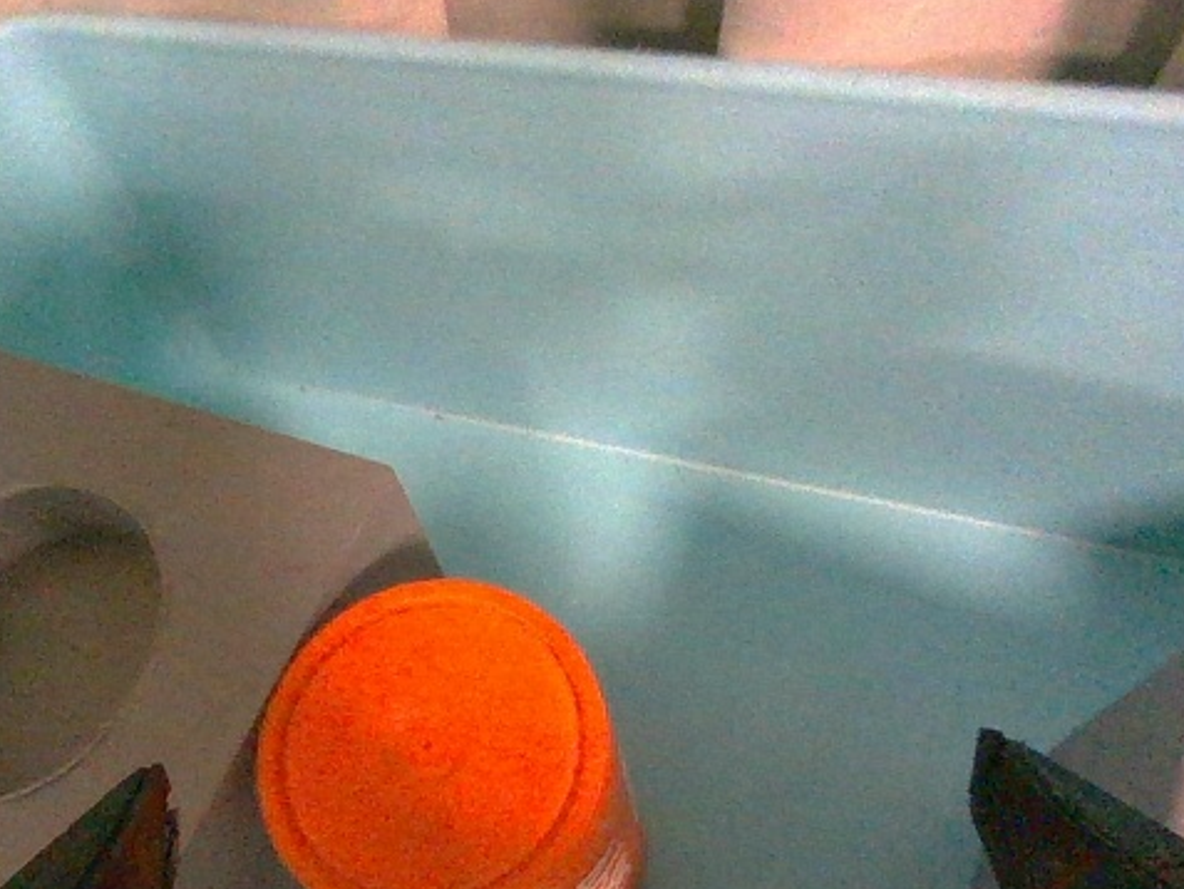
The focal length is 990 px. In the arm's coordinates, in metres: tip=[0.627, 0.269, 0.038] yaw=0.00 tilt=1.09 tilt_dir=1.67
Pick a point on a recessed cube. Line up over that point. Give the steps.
Recessed cube: at (3, 669)
Where the gripper would land: (547, 838)
Gap right in the picture ≈ -0.086 m
Gap up in the picture ≈ 0.033 m
Picture right, in the arm's axes = (cos(yaw), sin(yaw)) = (cos(0.00), sin(0.00)) = (1.000, 0.000)
Picture up, in the arm's axes = (-sin(yaw), cos(yaw)) = (0.000, 1.000)
Move = gap right * picture right + gap up * picture up = -0.086 * (1.000, 0.000) + 0.033 * (0.000, 1.000) = (-0.086, 0.033) m
Goal = tip + move = (0.627, 0.269) + (-0.086, 0.033) = (0.541, 0.302) m
Distance to move = sqrt((-0.086)^2 + 0.033^2) = 0.092 m
Lined up already (within 0.02 m)? 0.092 >= 0.02, so no
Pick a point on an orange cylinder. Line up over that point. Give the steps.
Orange cylinder: at (445, 780)
Where the gripper would land: (547, 838)
Gap right in the picture ≈ -0.012 m
Gap up in the picture ≈ 0.007 m
Picture right, in the arm's axes = (cos(yaw), sin(yaw)) = (cos(0.00), sin(0.00)) = (1.000, 0.000)
Picture up, in the arm's axes = (-sin(yaw), cos(yaw)) = (0.000, 1.000)
Move = gap right * picture right + gap up * picture up = -0.012 * (1.000, 0.000) + 0.007 * (0.000, 1.000) = (-0.012, 0.007) m
Goal = tip + move = (0.627, 0.269) + (-0.012, 0.007) = (0.615, 0.276) m
Distance to move = sqrt((-0.012)^2 + 0.007^2) = 0.014 m
Lined up already (within 0.02 m)? 0.014 < 0.02, so yes
